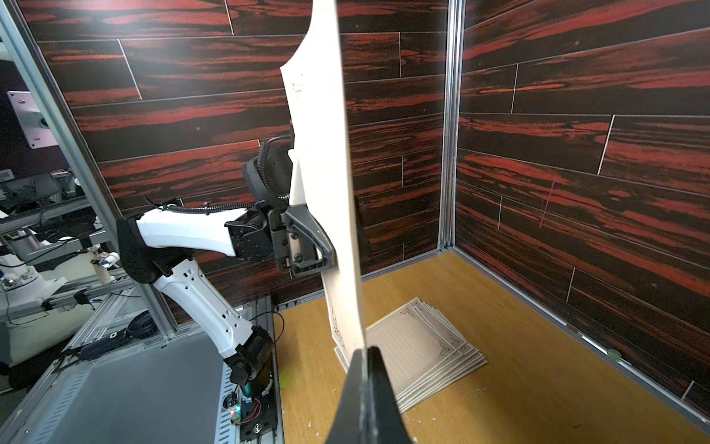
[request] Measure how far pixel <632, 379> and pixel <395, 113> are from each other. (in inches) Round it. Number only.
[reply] 33
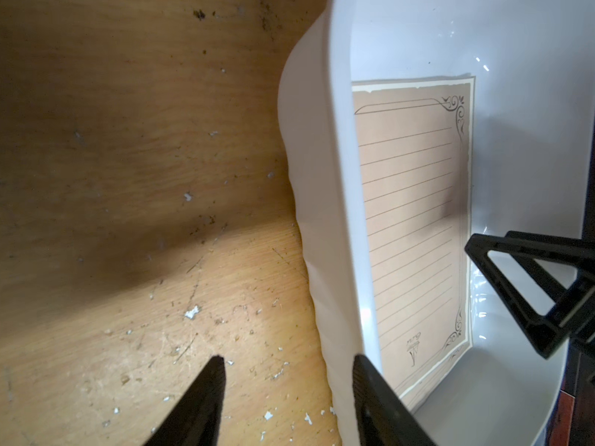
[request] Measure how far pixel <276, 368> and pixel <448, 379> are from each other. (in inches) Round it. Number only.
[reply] 9
